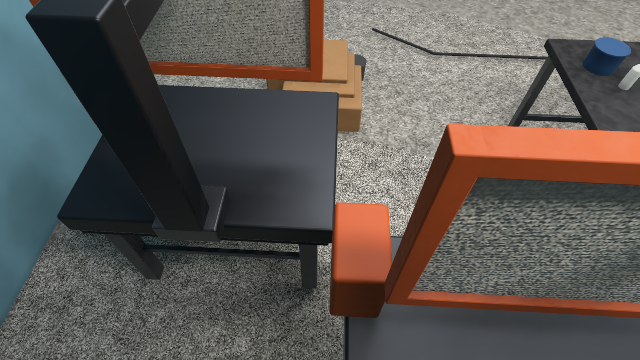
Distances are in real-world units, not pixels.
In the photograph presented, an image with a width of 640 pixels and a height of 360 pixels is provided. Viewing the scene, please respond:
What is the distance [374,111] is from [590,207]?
2.656 meters

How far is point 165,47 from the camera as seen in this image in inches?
57.10

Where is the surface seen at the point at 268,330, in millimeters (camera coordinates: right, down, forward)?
(-292, 853, 2095)

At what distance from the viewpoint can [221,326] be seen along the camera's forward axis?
2.106 m

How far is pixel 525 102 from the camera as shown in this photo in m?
2.688

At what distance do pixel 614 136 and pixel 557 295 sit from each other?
1.845ft

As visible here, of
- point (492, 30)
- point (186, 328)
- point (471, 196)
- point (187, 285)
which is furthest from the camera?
point (492, 30)

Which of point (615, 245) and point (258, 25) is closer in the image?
point (615, 245)

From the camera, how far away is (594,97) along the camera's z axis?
203.4 cm

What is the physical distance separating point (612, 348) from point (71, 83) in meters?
1.855

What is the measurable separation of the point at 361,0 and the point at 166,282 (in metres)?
3.697

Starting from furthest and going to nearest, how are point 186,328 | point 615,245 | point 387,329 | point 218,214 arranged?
point 186,328 > point 218,214 > point 387,329 > point 615,245

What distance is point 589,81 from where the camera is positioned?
83.33 inches

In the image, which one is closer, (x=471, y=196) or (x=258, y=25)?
(x=471, y=196)

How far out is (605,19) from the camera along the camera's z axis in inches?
162.07

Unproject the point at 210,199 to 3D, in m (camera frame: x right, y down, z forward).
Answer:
(-0.458, 0.082, 1.546)

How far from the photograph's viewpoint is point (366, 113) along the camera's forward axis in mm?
3171

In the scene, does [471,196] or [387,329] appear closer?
[471,196]

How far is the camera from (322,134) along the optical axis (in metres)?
1.887

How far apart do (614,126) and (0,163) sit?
10.781ft

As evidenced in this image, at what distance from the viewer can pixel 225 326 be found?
82.90 inches

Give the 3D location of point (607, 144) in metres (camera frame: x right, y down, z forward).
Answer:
(0.391, -0.048, 0.503)

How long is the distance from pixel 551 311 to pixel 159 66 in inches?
62.03
